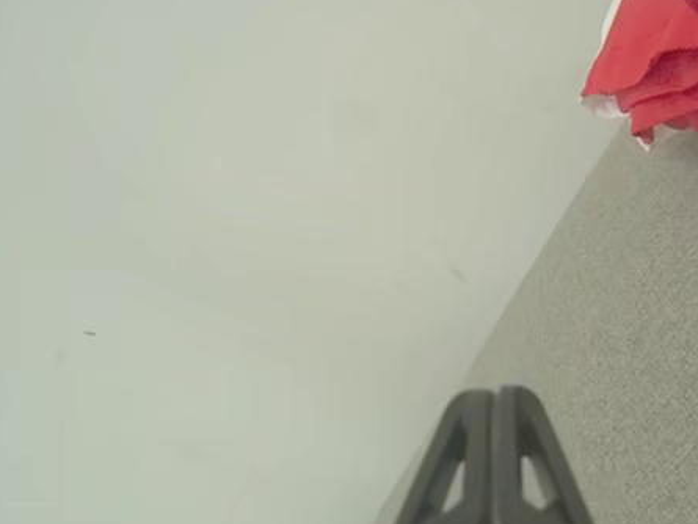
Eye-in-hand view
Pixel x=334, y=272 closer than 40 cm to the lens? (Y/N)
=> N
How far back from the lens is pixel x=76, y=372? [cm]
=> 70.9 cm
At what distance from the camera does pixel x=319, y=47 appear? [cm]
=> 60.2 cm
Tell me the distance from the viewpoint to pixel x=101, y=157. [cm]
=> 64.7 cm
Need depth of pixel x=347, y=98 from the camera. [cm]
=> 61.0 cm
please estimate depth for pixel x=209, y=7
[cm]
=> 60.3 cm
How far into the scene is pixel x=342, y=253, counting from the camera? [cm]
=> 64.9 cm
